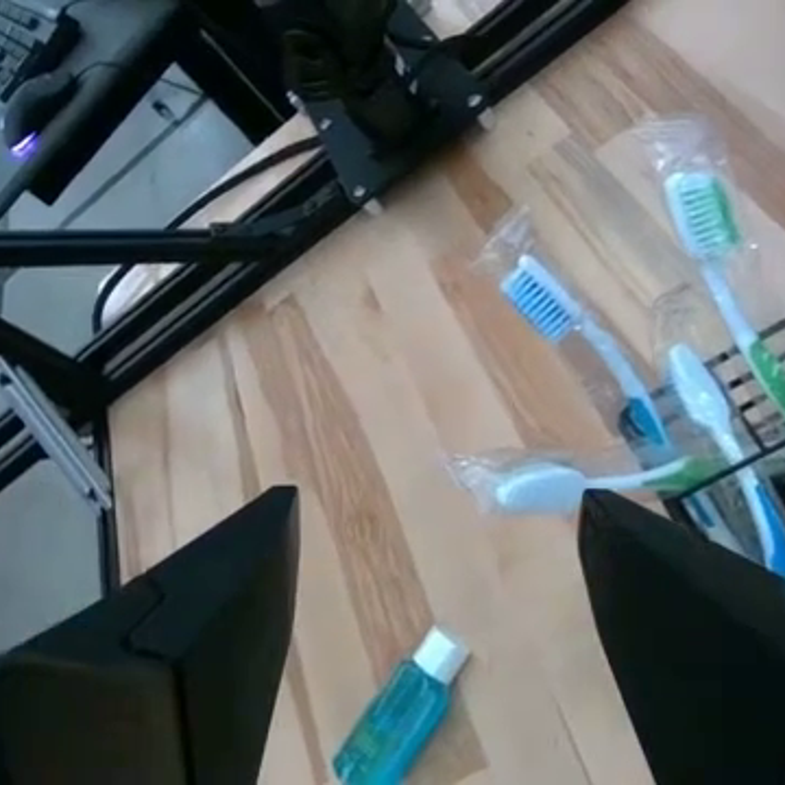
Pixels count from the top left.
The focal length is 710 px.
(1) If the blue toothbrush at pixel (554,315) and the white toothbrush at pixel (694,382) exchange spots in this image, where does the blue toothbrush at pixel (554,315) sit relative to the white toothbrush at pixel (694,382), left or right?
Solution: right
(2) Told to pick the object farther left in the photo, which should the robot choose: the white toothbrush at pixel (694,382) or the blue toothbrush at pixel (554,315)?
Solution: the blue toothbrush
